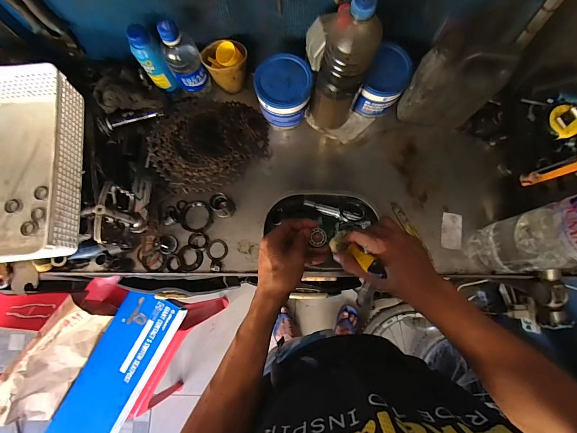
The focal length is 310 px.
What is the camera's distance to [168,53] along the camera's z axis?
1.736 feet

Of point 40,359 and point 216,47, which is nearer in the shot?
point 216,47

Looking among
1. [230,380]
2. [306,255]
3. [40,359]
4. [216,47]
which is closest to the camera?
[230,380]

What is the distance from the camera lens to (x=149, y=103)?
587 millimetres

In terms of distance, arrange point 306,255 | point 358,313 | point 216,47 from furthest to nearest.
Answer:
point 358,313 → point 216,47 → point 306,255

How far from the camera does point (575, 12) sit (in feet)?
1.484

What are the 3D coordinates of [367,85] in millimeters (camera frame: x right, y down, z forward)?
(139, -229, 538)

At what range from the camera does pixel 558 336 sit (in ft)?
2.999

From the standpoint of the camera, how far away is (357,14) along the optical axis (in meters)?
0.370

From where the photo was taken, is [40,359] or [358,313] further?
[358,313]

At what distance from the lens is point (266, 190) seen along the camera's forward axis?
60.7cm

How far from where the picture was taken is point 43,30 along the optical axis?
1.763ft

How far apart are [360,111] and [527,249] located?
1.247 ft

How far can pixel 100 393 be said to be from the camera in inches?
33.72

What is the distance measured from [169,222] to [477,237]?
0.564 m

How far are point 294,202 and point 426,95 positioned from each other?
29.1 centimetres

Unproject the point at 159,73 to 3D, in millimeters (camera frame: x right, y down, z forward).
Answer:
(-236, -263, 569)

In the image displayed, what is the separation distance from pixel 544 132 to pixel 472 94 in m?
0.167

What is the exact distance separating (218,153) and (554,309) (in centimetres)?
63.9

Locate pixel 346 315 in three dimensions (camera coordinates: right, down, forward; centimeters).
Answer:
(24.7, 42.3, 131.7)

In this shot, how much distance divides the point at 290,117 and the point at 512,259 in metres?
0.450

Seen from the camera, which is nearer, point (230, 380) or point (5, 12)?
point (230, 380)

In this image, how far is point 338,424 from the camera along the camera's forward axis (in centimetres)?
29.1
